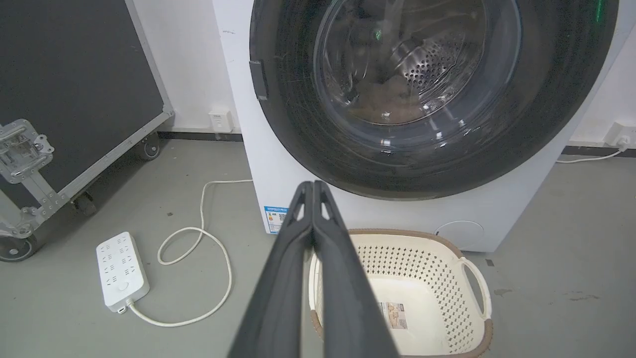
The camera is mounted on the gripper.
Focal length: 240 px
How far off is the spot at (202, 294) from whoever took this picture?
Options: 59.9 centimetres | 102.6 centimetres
59.9 centimetres
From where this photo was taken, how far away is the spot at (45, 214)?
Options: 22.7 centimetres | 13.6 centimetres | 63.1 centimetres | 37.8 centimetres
63.1 centimetres
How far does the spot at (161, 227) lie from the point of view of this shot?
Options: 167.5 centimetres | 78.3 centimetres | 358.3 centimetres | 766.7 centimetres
78.3 centimetres
